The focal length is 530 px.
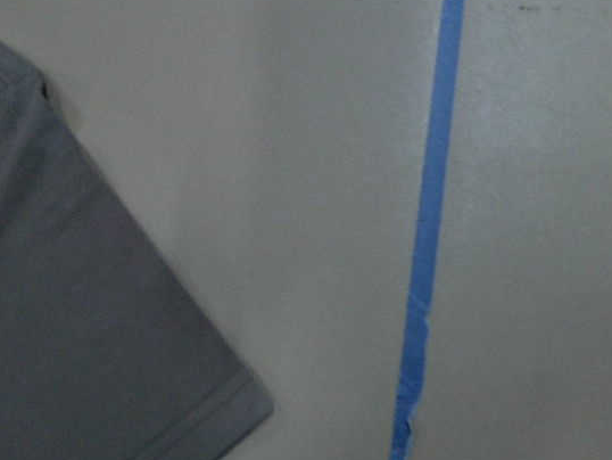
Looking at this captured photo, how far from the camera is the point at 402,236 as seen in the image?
23.4 cm

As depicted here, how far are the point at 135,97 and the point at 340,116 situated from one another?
0.106 meters

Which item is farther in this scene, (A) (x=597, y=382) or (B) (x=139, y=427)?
(B) (x=139, y=427)

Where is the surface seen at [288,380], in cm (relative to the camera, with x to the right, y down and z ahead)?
(-0.8, 6.5, 22.7)

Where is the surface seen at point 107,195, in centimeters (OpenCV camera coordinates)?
(-9.8, -1.7, 25.9)

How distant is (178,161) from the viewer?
0.258 metres

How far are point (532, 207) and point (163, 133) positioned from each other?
17.7cm

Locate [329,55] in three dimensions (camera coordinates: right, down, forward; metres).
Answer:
(0.012, -0.086, 0.259)

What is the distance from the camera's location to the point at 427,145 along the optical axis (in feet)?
0.791

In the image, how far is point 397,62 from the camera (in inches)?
9.96

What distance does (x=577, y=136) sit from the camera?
0.232m

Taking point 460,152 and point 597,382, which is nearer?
point 597,382

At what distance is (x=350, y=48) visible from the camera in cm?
25.8

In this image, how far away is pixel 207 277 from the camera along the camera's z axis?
24.3 centimetres

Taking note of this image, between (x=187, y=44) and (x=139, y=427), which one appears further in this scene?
(x=187, y=44)

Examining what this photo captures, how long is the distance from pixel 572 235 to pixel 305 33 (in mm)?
157

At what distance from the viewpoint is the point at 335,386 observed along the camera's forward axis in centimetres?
22.3

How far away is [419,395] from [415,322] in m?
0.030

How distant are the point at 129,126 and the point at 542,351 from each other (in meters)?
0.218

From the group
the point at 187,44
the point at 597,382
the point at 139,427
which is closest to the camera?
the point at 597,382

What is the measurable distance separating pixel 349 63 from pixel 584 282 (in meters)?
0.145

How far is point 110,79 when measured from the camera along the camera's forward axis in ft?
0.899

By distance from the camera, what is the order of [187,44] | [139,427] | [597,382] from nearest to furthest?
[597,382] < [139,427] < [187,44]
